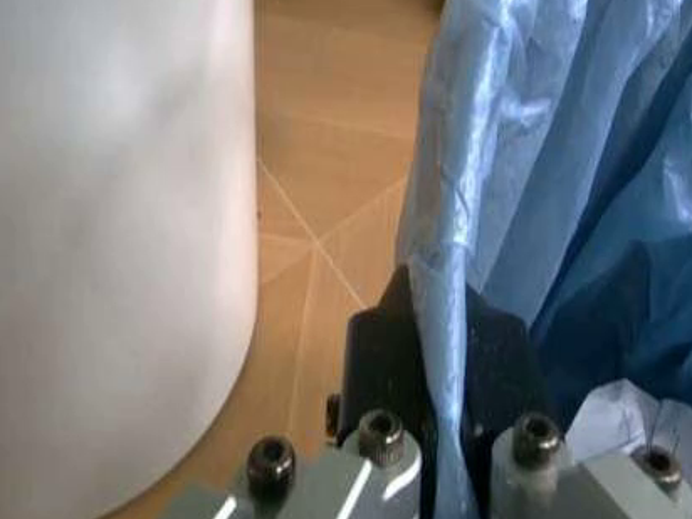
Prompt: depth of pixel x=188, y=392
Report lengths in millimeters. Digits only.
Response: 400

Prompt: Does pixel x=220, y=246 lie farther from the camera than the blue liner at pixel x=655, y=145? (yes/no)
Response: yes

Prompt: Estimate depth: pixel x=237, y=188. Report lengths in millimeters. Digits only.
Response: 361

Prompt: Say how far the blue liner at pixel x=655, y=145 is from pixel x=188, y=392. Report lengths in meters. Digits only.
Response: 0.324

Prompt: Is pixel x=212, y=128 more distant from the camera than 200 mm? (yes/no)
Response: yes

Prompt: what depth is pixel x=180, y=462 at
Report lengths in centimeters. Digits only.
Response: 45.3

